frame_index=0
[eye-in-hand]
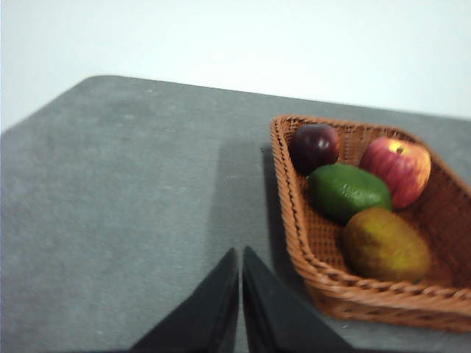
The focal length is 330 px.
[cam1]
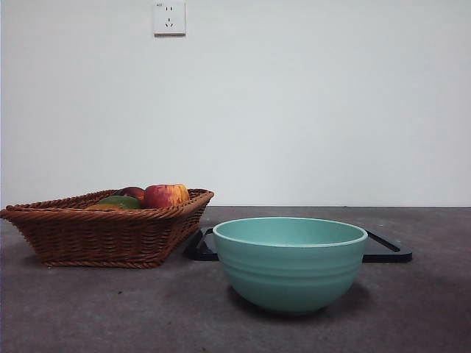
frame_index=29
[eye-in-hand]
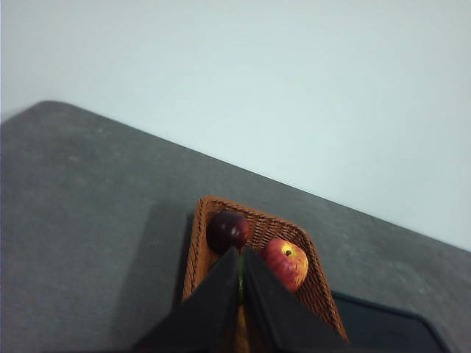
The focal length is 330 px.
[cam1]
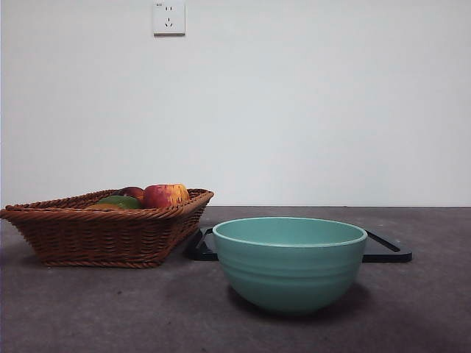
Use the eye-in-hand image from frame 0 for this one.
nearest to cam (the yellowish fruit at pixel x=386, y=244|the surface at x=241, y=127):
The yellowish fruit at pixel x=386, y=244.
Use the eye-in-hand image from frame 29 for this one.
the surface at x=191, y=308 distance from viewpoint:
82 mm.
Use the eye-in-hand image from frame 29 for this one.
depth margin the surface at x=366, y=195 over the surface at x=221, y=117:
121 mm.
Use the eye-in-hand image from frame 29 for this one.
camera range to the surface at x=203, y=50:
688 mm.
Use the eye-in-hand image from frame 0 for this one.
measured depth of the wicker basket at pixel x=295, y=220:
252 mm.
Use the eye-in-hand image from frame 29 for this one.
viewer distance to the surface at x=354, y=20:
679 mm.
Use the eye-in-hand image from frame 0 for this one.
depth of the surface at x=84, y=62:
680 mm.
